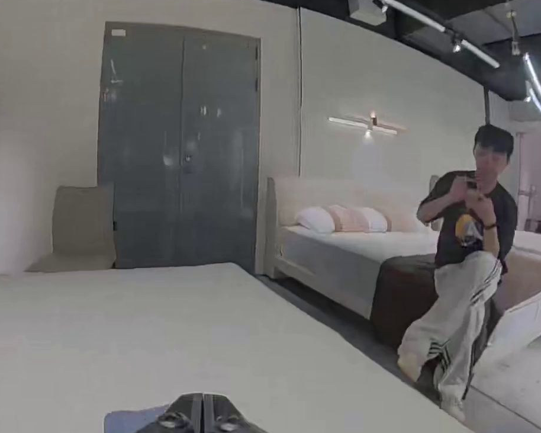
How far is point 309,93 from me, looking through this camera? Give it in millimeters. Point 309,93 sits about 3281 millimeters away.
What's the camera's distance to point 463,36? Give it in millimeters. Roughly 3152 millimeters from the viewpoint.
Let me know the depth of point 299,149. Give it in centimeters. Estimated at 329.5 centimeters.
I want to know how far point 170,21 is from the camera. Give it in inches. The depth is 104.2 inches.
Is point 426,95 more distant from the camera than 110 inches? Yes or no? Yes
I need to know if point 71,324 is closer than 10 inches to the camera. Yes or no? No
